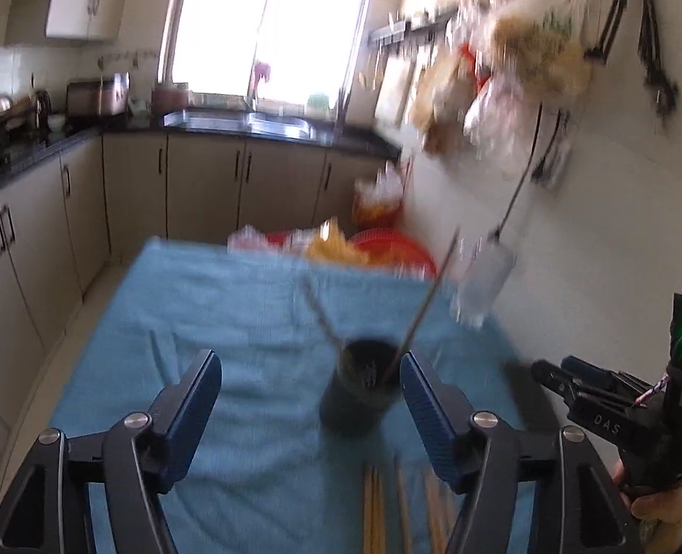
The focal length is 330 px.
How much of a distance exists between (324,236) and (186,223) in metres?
0.91

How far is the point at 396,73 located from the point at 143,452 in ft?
5.83

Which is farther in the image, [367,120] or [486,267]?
[367,120]

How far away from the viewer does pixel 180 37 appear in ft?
4.59

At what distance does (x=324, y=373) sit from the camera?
416 millimetres

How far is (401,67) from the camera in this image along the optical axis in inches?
53.73

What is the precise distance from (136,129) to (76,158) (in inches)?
12.66

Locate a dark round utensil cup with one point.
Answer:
(364,383)

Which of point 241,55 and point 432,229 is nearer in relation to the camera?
point 432,229

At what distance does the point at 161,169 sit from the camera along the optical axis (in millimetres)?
1283

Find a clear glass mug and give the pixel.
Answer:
[483, 283]

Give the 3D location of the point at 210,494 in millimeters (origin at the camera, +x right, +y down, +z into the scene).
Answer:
(-119, 210, 239)

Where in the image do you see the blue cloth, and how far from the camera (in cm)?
(235, 320), 45.0 cm

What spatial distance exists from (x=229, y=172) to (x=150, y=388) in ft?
4.10

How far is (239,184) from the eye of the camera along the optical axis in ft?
4.60

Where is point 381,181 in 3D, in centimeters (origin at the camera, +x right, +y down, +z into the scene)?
(17.1, -38.9, 128.3)

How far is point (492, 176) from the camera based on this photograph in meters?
0.81

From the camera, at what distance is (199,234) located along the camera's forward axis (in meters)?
1.51

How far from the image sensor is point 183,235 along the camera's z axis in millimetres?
1503

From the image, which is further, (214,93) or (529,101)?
(214,93)
